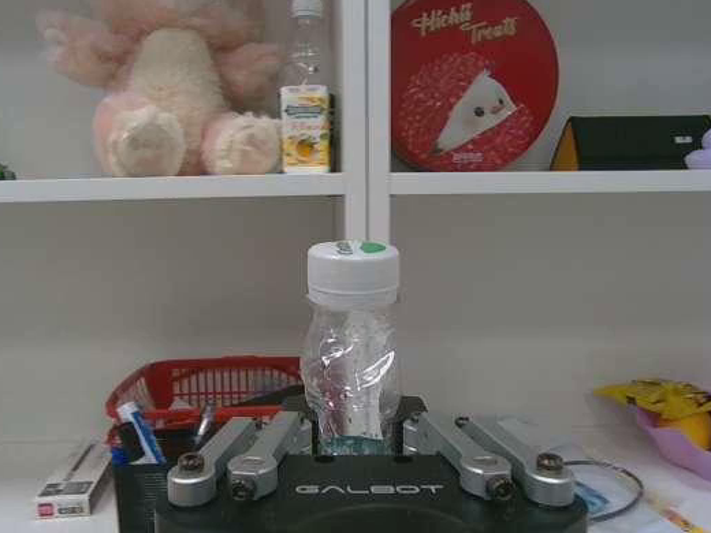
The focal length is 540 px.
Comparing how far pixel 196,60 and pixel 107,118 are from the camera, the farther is pixel 196,60.
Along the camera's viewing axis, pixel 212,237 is 69 cm out.
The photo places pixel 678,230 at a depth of 74 cm.
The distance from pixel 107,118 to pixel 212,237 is 25 cm.
